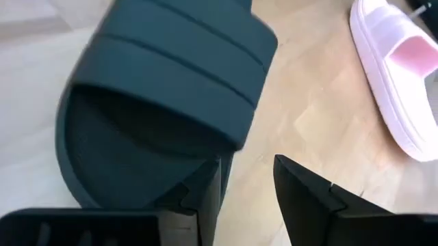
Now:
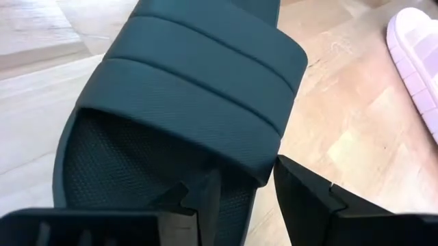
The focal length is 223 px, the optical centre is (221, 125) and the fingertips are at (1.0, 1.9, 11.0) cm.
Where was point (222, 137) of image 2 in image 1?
[209, 112]
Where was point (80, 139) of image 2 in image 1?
[75, 114]
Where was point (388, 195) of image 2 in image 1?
[341, 158]
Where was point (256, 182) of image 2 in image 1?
[234, 148]
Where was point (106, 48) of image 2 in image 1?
[89, 24]
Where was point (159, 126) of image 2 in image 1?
[153, 101]
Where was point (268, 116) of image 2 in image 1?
[245, 93]
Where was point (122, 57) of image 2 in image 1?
[114, 37]
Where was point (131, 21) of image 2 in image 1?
[117, 1]
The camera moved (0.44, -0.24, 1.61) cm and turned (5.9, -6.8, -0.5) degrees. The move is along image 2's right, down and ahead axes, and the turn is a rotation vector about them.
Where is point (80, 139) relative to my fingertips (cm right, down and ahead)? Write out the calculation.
Match in image 1: (75, 114)
Lens distortion: small
Corrected for the turn = (75, 114) rotated by (-5.9, 6.8, 0.5) degrees = (110, 136)
Disparity in x = 110 - 80 = 30 px
Pixels from centre = 110 - 221 = -111 px
Depth = (focal length × move right - pixels from centre × move ahead) / disparity = (223 × 0.44 - (-111) × 1.61) / 30 = (98.12 - (-178.71)) / 30 = 276.83 / 30 = 9.2 cm
Right of the camera = (x - centre x) × depth / focal length = (80 - 221) × 9.2 / 223 = -5.8 cm
Down from the camera = (y - centre y) × depth / focal length = (139 - 125) × 9.2 / 223 = 0.6 cm
Offset = (right, down, depth) - fingertips = (-5.8, 0.6, 9.2) - (1.0, 1.9, 11.0) = (-6.8, -1.3, -1.8) cm
Would the fingertips close on that exact spot? no
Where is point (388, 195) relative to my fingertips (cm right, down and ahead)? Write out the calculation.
Match in image 1: (341, 158)
Lens distortion: small
Corrected for the turn = (341, 158) rotated by (-5.9, 6.8, 0.5) degrees = (380, 187)
Disparity in x = 380 - 388 = -8 px, too small to triangulate
Estimated depth ≈ 18.0 cm
Right of the camera ≈ 13.7 cm
Down from the camera ≈ 5.7 cm
Offset = (right, down, depth) - fingertips = (13.7, 5.7, 18.0) - (1.0, 1.9, 11.0) = (12.7, 3.8, 7.0) cm
Would the fingertips close on that exact spot? no
